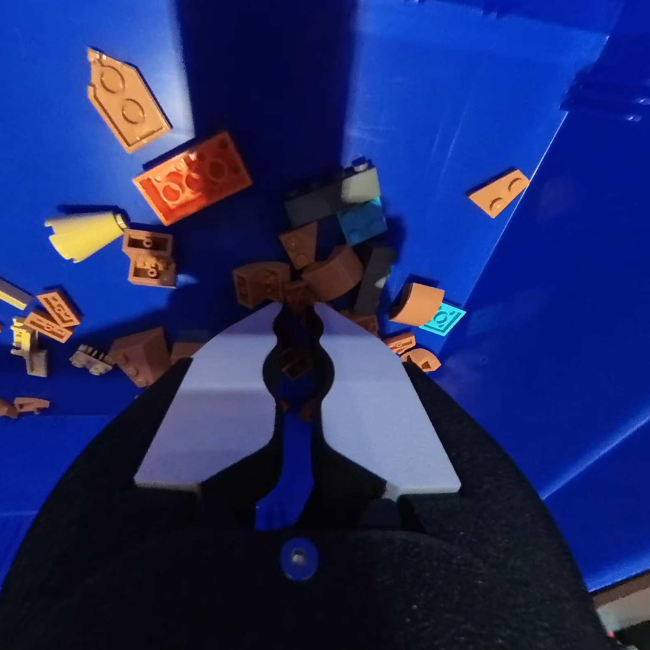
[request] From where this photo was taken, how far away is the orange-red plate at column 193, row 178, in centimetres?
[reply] 9.9 cm
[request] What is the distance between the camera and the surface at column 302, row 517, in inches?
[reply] 6.2 in
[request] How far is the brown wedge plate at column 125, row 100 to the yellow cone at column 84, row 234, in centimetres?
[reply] 4.2 cm
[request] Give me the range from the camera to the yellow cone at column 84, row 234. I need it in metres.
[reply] 0.102 m
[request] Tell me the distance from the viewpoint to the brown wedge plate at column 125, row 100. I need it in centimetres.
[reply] 9.0 cm
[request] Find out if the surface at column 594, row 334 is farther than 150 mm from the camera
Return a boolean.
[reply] false
